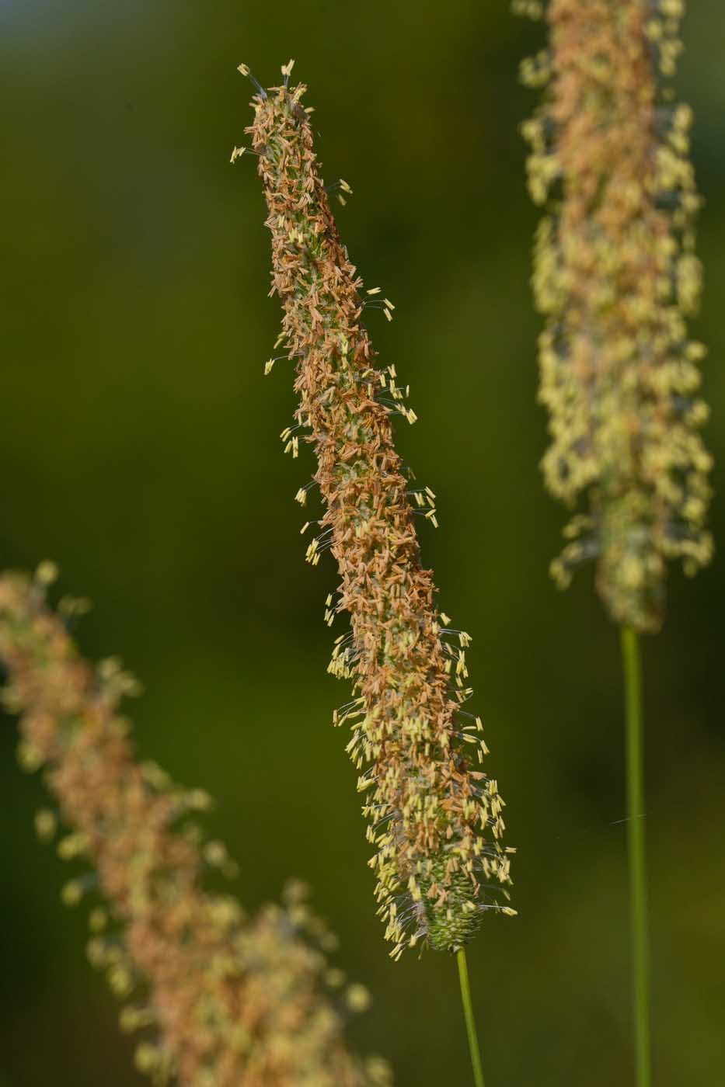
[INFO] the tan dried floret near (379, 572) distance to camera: 17.4 centimeters
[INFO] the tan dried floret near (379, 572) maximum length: 8.3 centimeters
